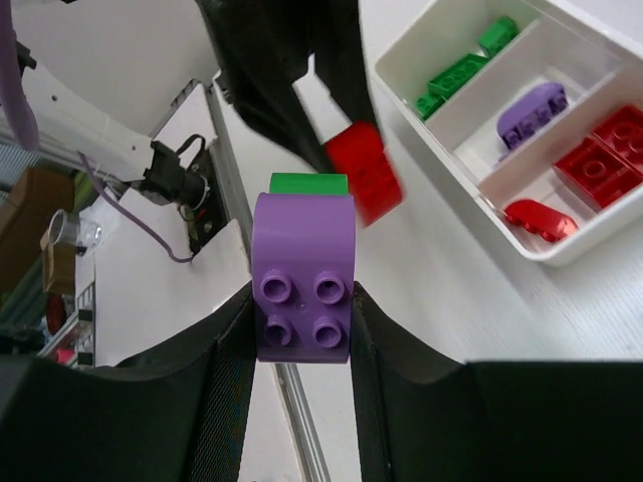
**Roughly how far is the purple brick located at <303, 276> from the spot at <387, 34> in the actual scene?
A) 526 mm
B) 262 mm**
A) 526 mm

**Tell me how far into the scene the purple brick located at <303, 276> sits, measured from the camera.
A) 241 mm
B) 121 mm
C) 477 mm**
B) 121 mm

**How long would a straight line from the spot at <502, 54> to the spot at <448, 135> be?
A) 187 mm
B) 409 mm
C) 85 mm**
C) 85 mm

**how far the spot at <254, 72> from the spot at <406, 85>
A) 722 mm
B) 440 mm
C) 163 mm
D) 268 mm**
D) 268 mm

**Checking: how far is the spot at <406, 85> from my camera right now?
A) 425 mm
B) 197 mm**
A) 425 mm

